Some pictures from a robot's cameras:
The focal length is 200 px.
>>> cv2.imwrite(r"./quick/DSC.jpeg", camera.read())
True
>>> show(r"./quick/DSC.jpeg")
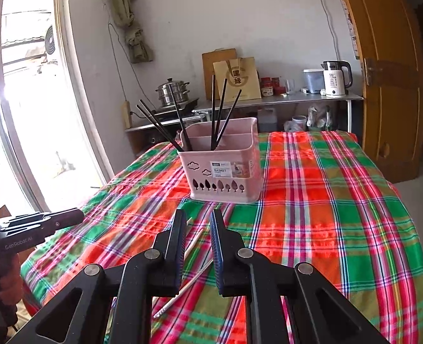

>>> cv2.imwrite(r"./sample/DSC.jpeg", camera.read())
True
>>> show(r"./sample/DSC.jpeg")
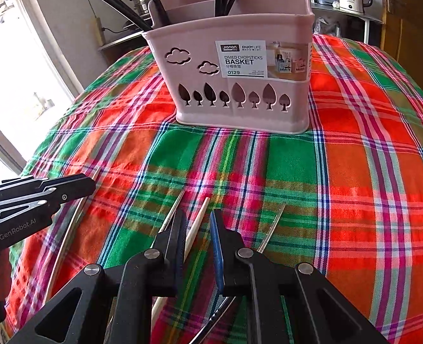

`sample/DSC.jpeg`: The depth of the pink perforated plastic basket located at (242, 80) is 151 mm.
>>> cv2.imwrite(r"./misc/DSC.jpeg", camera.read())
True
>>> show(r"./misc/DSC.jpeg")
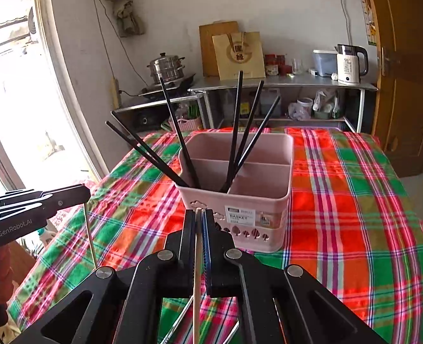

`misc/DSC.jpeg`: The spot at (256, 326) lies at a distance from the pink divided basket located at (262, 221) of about 196 mm.
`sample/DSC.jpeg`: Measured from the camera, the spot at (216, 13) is 125 mm away.
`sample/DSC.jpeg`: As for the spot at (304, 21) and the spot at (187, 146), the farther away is the spot at (187, 146).
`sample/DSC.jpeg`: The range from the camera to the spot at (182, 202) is 155 mm.
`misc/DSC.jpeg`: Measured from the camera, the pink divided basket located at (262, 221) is 234 mm away.
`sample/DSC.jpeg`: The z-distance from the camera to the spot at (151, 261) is 71 mm.
